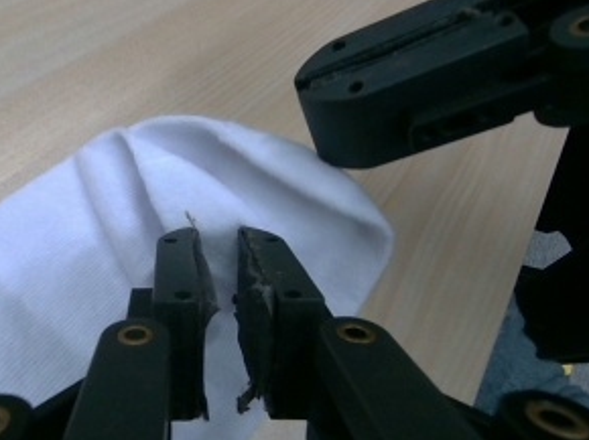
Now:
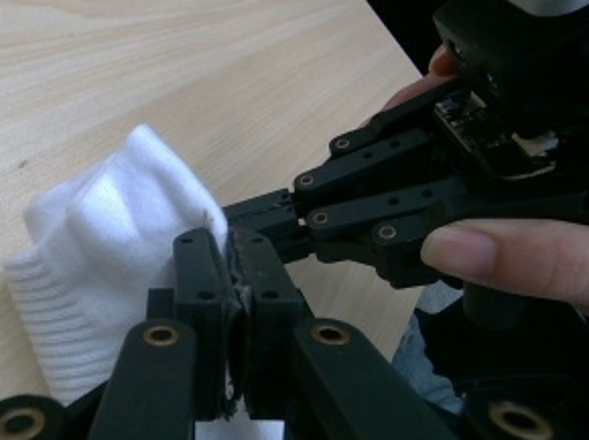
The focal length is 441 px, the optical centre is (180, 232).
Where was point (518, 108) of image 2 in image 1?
out of view
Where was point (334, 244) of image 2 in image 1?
moved
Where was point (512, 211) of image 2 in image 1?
out of view
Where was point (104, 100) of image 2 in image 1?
[45, 44]
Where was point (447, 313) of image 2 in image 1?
[549, 273]
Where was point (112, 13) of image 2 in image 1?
out of view
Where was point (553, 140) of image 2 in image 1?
out of view
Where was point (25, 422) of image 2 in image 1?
on the gripper
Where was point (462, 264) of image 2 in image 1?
out of view
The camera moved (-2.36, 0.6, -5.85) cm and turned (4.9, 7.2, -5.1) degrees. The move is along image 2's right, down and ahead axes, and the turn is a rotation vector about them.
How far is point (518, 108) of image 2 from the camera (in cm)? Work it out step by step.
Match in image 1: out of view, so can't triangulate
Depth by eye: about 11.7 cm
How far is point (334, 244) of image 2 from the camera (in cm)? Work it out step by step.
Match in image 1: it moved, so can't triangulate
Depth by eye: about 14.8 cm
